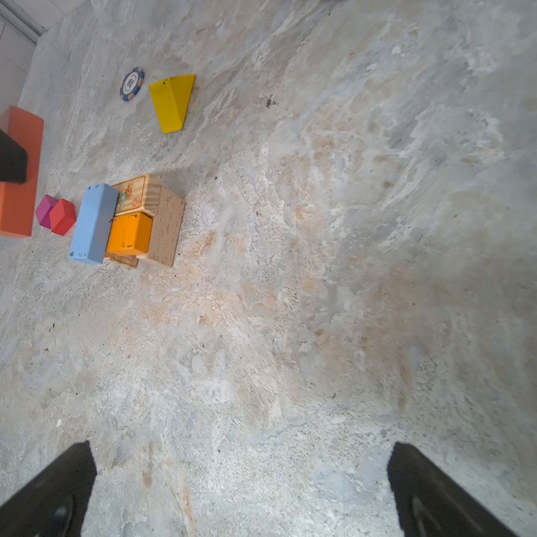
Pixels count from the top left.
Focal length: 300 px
Straight-line check: does the yellow block at 172,90 lie more than 44 cm from the fingertips? Reply YES or NO. Answer: NO
in the frame, does the orange block at 9,206 sit left or right of the yellow block at 172,90? Answer: left
Suppose the blue brick at 95,217 doesn't move. Would the gripper need to move left to come in line with it? Reply YES or NO. Answer: YES
To be at the yellow block at 172,90, must the orange block at 9,206 go farther from the camera or closer to it? Answer: farther
Should the gripper translate right or left in the image frame to decrease separation from the poker chip? Answer: left
